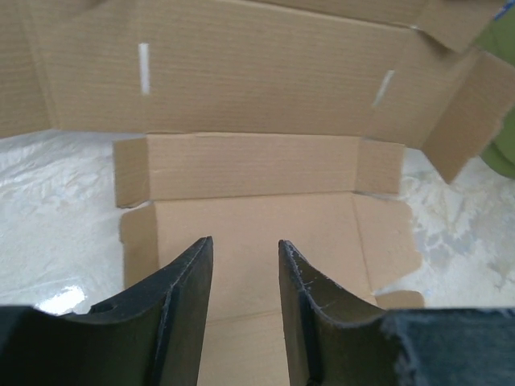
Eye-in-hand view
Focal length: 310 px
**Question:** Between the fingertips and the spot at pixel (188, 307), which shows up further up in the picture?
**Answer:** The fingertips

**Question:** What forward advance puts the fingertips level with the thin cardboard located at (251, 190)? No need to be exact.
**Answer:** 10 centimeters

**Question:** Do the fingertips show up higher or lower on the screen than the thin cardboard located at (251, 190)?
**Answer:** Lower

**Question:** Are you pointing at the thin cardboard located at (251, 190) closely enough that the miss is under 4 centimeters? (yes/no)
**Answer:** No

